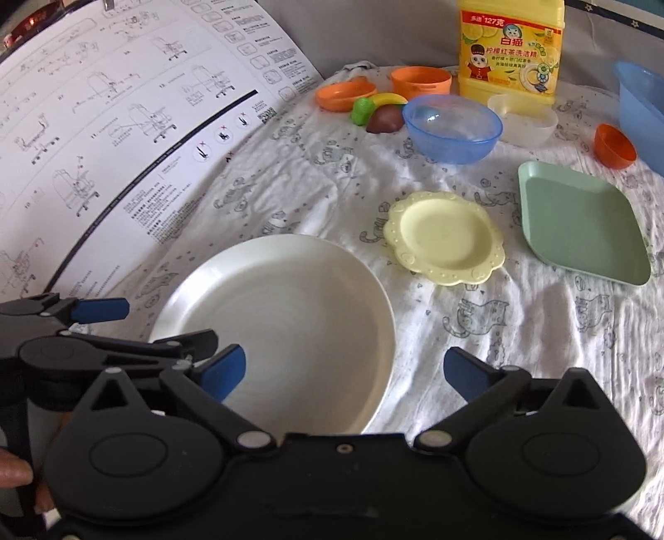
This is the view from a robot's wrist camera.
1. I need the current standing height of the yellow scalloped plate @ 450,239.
Its top is 1.6 centimeters up.
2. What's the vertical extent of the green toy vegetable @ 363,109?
It's 3.1 centimeters tall.
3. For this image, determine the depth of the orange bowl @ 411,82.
41.5 centimeters.
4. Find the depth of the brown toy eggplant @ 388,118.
34.2 centimeters, roughly.
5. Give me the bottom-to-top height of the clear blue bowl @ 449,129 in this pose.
It's 4.7 centimeters tall.
